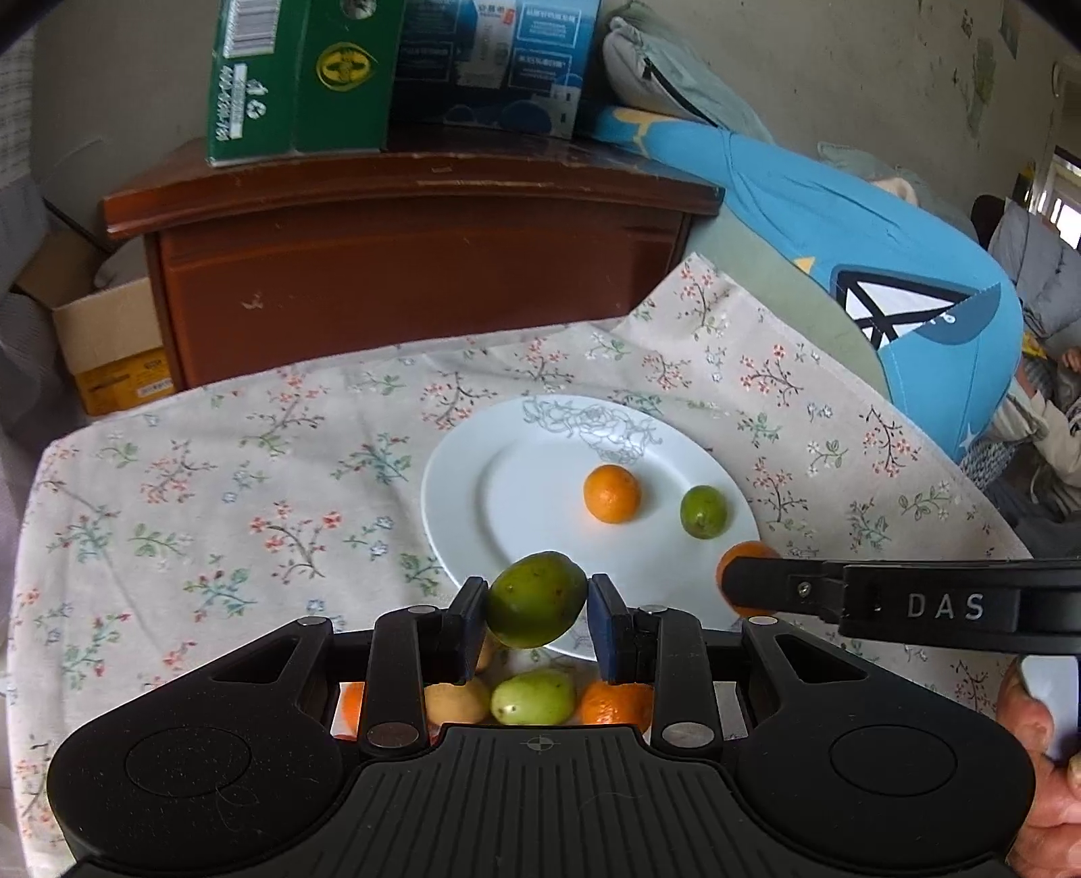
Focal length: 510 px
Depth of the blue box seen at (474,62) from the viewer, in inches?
16.3 in
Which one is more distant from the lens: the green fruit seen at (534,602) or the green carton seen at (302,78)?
The green carton
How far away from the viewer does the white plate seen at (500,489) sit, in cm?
29.5 cm
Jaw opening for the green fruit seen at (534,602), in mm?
31 mm
